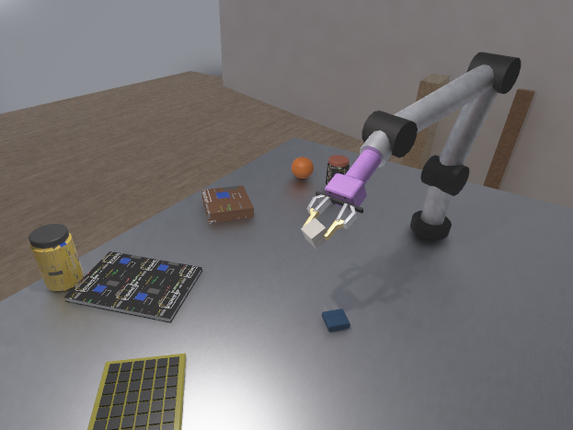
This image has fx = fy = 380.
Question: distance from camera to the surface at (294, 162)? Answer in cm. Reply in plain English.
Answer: Maybe 122.8 cm.

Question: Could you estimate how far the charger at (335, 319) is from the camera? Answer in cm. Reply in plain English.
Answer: Roughly 72.6 cm from the viewpoint.

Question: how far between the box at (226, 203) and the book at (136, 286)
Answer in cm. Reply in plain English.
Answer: I get 34.5 cm.

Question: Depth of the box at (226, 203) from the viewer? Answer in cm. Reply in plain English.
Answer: Close to 103.9 cm.

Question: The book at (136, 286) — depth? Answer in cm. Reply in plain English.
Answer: Somewhere near 78.2 cm.

